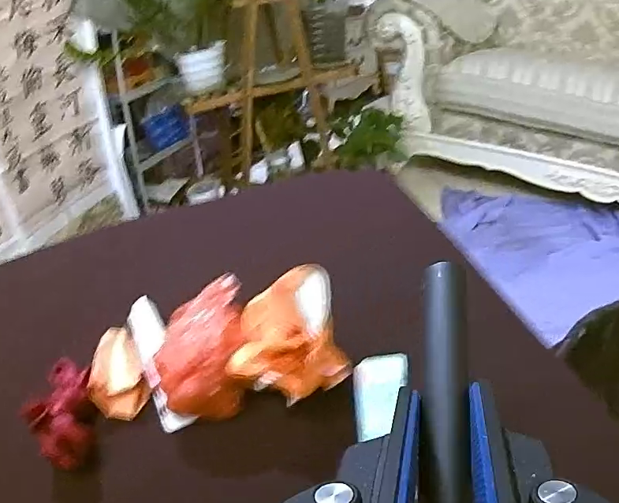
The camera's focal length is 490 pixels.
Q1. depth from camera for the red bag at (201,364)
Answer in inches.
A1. It's roughly 8 inches from the lens.

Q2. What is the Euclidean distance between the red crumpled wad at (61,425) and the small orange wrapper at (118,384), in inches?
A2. Just about 2 inches.

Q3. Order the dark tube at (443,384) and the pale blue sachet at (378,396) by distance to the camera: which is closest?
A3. It's the dark tube.

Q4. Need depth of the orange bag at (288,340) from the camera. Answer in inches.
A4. Maybe 8 inches.

